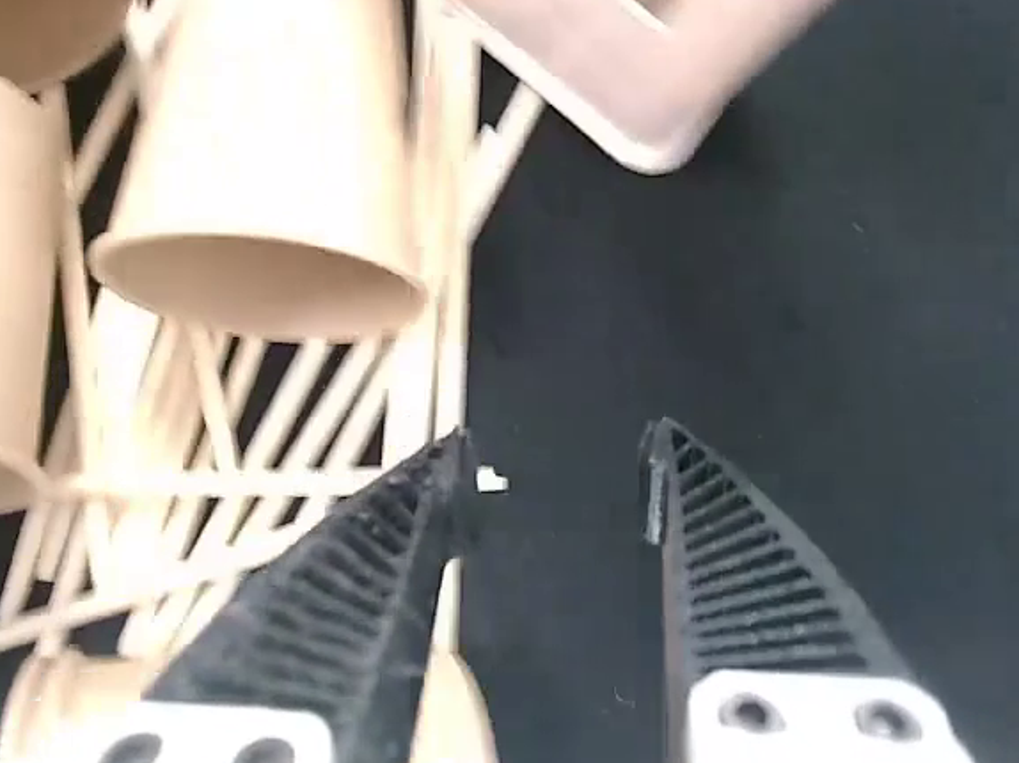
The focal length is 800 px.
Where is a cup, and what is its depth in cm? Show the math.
Location: (277, 167)
Endpoints: (135, 138), (407, 138)
Span in the image = 407 - 135 = 272 px
Actual span ~ 6.1 cm
Depth = focal length * actual span / span in the image = 800 * 6.1 / 272 = 17.9 cm
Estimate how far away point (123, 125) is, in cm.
23.0
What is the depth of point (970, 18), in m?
0.301
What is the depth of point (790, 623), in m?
0.091
